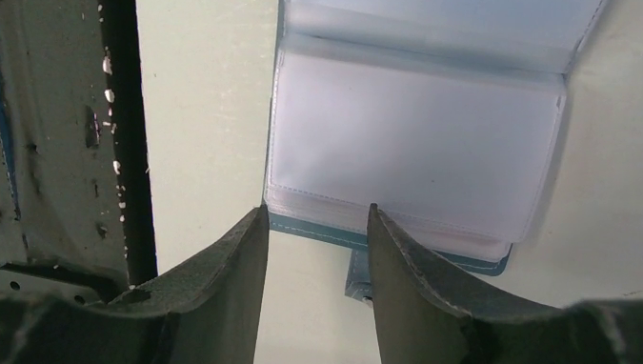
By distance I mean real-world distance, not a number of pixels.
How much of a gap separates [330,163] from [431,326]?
91mm

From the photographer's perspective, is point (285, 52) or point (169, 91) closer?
point (285, 52)

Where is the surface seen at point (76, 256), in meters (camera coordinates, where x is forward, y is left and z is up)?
(0.214, 0.128, -0.039)

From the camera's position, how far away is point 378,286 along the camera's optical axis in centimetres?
12.0

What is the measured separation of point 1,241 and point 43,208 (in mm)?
38

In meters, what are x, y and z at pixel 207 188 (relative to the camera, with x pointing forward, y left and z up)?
(0.187, 0.052, -0.003)

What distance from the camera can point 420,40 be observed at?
145 millimetres

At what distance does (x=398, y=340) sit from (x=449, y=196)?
69 millimetres

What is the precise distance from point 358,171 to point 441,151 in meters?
0.03

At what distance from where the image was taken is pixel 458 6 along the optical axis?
139 mm

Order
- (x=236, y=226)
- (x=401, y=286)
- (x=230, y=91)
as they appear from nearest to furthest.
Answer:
(x=401, y=286) < (x=236, y=226) < (x=230, y=91)

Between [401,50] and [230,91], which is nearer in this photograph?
[401,50]

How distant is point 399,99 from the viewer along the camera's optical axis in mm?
139

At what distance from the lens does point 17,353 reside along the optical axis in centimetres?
3.1

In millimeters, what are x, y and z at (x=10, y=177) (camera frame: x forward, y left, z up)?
(202, 154, 2)

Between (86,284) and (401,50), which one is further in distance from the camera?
(86,284)

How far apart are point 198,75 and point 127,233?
3.56 inches

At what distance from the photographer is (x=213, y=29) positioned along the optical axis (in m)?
0.16

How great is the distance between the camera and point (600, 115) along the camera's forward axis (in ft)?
0.47

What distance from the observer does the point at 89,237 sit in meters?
0.21

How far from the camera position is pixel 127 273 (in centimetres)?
21.1

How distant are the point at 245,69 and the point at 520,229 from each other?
11.9 centimetres

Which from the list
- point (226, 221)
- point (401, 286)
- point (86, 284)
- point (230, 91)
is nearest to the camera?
point (401, 286)
